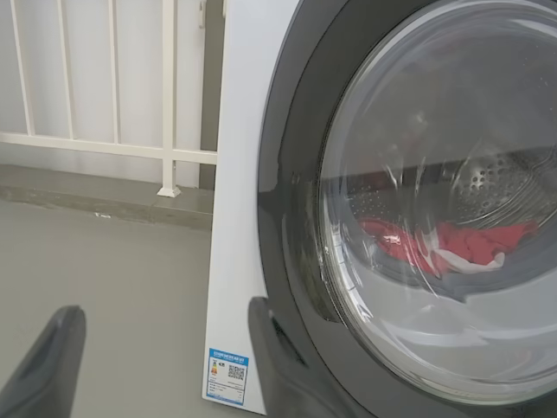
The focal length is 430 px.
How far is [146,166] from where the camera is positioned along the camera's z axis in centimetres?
131.3

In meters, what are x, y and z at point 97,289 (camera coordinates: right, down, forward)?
(-0.410, 0.184, 0.910)

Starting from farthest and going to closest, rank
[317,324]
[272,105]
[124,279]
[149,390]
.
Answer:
[124,279]
[149,390]
[317,324]
[272,105]

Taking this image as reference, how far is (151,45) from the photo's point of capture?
3.631 ft

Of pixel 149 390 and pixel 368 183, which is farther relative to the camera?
pixel 149 390

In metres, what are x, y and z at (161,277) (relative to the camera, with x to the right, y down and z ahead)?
(-0.278, 0.164, 0.989)

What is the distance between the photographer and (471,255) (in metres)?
0.57

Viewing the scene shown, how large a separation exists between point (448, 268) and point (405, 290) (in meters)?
0.06

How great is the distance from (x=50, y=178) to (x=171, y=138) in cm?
47.8

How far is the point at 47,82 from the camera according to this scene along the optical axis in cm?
117.3

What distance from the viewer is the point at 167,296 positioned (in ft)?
3.04

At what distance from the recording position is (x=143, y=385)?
2.258 feet

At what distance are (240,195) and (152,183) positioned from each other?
895 mm

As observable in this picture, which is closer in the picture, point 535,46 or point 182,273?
point 535,46

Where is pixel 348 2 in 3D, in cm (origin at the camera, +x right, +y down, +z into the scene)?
(6.0, -18.5, 41.4)

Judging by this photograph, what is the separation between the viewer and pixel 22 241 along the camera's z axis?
3.428 feet

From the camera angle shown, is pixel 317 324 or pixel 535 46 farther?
pixel 317 324

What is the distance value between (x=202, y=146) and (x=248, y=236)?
74.0 cm

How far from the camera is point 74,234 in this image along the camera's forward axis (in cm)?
112.3

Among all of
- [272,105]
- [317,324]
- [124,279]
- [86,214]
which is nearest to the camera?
[272,105]

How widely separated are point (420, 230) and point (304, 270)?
0.16 m

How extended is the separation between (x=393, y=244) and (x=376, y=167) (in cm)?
9.9

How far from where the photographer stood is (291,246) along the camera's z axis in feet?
1.67
